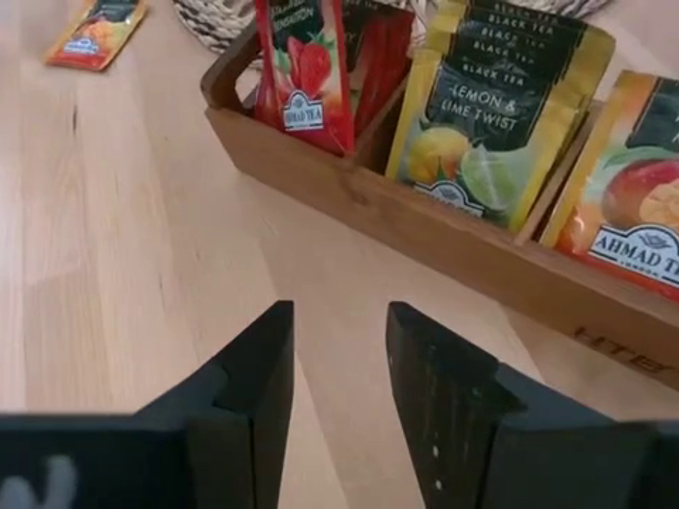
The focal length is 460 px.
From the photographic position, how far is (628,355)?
0.184 metres

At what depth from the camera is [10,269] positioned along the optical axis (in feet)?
0.851

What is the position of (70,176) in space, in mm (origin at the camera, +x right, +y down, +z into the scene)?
(-177, -52, 286)

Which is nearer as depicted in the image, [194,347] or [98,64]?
[194,347]

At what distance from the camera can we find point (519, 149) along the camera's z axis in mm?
183

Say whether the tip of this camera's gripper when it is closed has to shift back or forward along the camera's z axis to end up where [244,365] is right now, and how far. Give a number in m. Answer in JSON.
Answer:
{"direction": "back", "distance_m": 0.037}

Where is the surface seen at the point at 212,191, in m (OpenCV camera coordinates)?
(-0.074, -0.037, 0.263)

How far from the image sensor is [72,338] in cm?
23.3

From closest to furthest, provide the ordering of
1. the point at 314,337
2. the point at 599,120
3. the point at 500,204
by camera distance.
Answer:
the point at 599,120 → the point at 500,204 → the point at 314,337

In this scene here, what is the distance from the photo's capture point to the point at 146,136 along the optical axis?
0.955 ft

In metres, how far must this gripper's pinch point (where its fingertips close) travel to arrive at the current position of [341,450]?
0.105

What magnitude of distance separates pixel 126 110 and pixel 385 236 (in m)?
0.208

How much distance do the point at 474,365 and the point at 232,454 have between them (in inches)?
1.58

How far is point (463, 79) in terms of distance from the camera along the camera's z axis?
0.186 meters

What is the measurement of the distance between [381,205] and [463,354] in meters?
0.127

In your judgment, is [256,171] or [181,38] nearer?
[256,171]

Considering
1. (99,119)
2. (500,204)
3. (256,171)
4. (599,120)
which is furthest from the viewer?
(99,119)

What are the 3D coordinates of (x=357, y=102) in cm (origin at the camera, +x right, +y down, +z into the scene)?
(0.7, -6.7, 20.5)

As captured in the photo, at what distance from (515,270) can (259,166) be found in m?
0.137

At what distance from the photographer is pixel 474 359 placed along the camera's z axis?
76 mm

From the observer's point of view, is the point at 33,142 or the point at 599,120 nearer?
the point at 599,120

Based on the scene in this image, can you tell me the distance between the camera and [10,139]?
1.022ft

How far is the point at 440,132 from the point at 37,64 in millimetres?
337

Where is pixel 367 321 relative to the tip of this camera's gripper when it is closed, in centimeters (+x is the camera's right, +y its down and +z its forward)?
(1.2, 1.3, 10.7)

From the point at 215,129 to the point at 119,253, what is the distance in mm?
91

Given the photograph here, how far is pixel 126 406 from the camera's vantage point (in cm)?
21.3

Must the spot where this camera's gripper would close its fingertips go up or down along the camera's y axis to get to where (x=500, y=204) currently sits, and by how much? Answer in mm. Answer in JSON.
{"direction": "up", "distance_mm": 39}
